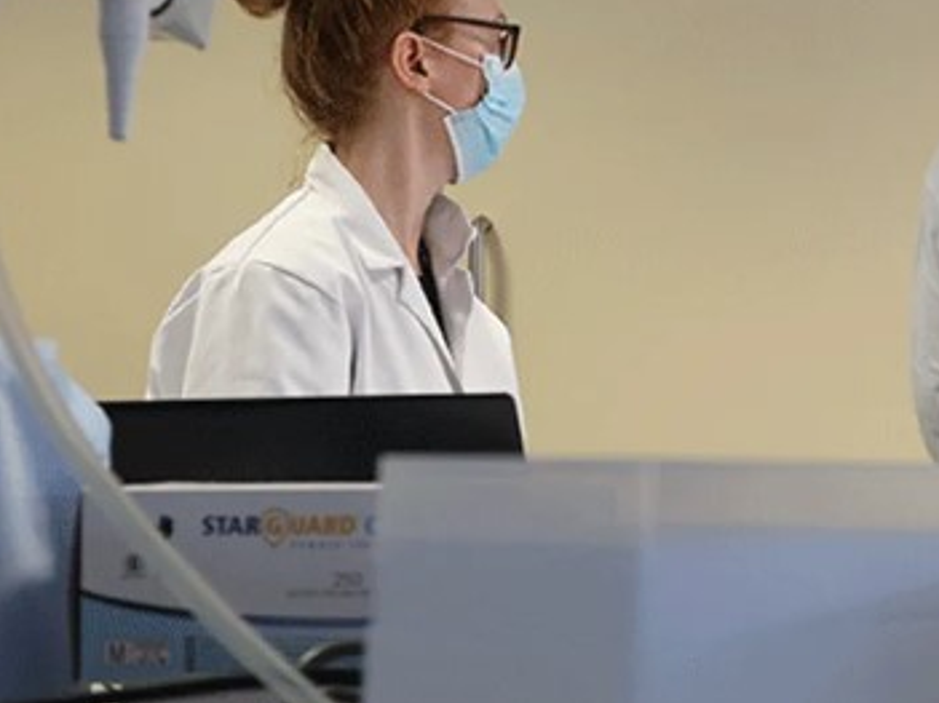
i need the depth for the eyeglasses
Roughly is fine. 2.2 m
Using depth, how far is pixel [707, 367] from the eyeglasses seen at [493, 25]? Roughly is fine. 0.9 m
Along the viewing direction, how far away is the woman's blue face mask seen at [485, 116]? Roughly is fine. 2.2 m
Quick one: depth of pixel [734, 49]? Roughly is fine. 2.9 m
